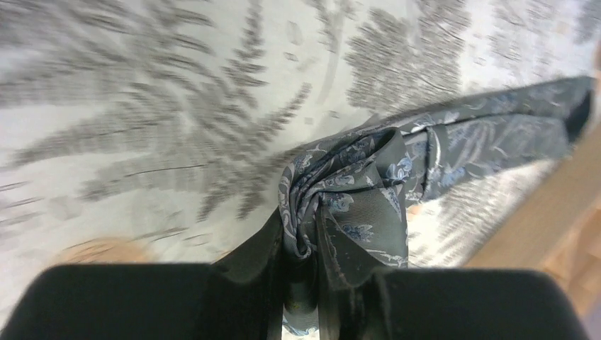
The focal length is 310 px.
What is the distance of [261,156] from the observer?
0.141 m

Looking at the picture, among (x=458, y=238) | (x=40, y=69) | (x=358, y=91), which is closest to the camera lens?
(x=40, y=69)

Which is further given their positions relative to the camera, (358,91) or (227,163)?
(358,91)

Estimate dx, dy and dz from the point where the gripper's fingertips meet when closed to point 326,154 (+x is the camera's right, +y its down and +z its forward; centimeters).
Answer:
(1.2, -2.8, 0.2)

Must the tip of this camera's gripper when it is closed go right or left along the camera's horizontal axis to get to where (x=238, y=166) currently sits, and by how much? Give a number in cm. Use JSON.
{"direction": "left", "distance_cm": 2.8}

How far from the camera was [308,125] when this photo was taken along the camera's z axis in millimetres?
147

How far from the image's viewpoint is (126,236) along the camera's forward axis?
12.3cm

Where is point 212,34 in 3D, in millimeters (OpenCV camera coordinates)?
(-33, -50, 110)

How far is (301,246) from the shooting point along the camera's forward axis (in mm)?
115

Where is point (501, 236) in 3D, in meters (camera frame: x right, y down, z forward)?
(0.202, 0.065, 0.309)

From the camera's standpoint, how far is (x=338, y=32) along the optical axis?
13.5 cm

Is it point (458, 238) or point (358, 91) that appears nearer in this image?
point (358, 91)

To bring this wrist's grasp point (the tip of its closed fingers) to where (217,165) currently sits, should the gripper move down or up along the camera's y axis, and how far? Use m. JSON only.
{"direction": "up", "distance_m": 0.022}

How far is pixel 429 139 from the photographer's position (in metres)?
0.185

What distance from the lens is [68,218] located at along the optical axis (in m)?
0.110

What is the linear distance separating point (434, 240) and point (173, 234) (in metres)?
0.215

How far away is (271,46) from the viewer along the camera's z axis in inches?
4.82

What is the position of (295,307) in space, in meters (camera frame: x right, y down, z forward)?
(-0.003, 0.050, 0.113)

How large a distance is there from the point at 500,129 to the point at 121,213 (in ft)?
0.789

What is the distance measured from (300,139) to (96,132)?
0.270 feet

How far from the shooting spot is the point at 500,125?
21.9cm

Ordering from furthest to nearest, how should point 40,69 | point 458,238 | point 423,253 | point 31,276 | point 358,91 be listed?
point 458,238, point 423,253, point 358,91, point 31,276, point 40,69

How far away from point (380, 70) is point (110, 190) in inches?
5.22

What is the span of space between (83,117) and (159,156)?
0.088 ft

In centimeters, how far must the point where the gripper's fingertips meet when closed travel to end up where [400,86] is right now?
8.8

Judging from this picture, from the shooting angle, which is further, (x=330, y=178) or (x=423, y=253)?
(x=423, y=253)

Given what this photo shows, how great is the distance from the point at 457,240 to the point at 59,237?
0.294 m
